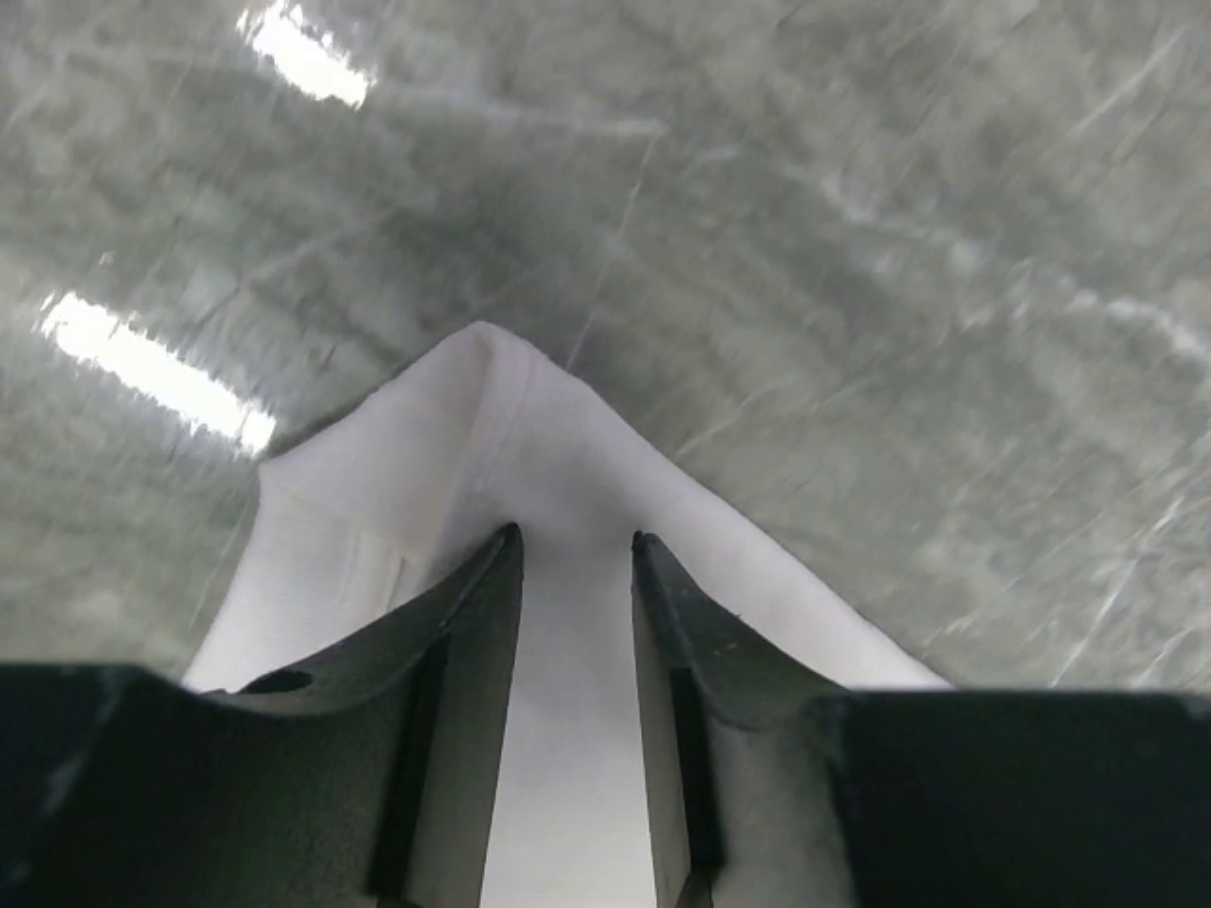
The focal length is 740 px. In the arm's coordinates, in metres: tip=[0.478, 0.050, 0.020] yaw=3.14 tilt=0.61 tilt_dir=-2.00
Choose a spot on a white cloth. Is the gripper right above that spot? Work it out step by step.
White cloth: pixel (485, 436)
Going straight down, the gripper lands at: (566, 533)
Error right in the picture ≈ -0.016 m
Error up in the picture ≈ 0.023 m
Picture right, in the arm's axes = (cos(yaw), sin(yaw)) = (cos(3.14), sin(3.14)) = (-1.000, 0.002)
Picture up, in the arm's axes = (-sin(yaw), cos(yaw)) = (-0.002, -1.000)
Move = error right × picture right + error up × picture up = -0.016 × (-1.000, 0.002) + 0.023 × (-0.002, -1.000) = (0.016, -0.023) m
Goal = tip + move = (0.478, 0.050) + (0.016, -0.023) = (0.494, 0.027) m
Length of the move = √(0.016² + (-0.023)²) = 0.028 m
Lined up (within 0.02 m)? 0.028 ≥ 0.02, so no
